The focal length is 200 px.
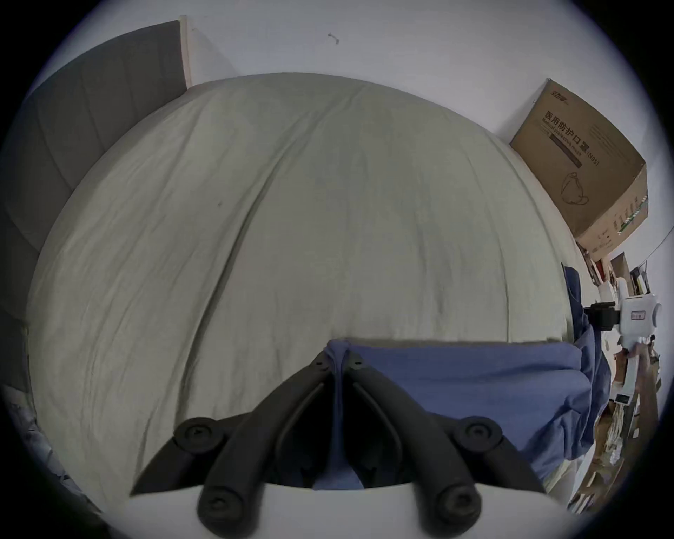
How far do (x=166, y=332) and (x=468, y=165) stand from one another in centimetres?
46.1

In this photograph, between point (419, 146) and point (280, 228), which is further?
point (419, 146)

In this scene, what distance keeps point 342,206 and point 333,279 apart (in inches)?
2.82

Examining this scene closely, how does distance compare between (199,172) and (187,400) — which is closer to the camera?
(187,400)

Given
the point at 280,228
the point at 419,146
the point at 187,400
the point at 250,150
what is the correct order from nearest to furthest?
the point at 187,400
the point at 280,228
the point at 250,150
the point at 419,146

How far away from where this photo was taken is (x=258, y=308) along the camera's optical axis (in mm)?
124

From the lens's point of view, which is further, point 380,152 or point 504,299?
point 380,152

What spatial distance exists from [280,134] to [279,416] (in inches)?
11.58

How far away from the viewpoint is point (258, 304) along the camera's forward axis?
12.5 centimetres

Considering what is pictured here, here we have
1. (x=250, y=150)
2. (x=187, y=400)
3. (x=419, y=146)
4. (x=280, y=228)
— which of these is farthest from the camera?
(x=419, y=146)

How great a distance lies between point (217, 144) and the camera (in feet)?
0.662

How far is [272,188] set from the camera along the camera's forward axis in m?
0.172

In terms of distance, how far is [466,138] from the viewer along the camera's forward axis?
14.77 inches

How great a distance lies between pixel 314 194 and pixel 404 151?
0.173m

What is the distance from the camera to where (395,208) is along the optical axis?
18.2 centimetres

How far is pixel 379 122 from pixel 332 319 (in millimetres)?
348

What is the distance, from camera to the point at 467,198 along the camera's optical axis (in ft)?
0.726

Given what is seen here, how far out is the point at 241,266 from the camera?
5.28 inches

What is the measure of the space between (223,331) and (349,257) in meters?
0.103

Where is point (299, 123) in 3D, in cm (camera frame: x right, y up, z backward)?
(-5.7, 22.1, -24.5)

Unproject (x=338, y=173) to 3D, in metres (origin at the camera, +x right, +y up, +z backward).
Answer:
(0.002, 0.101, -0.194)

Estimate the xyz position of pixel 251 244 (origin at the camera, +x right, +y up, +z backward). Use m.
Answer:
(-0.065, 0.020, -0.143)

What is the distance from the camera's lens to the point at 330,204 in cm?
17.2
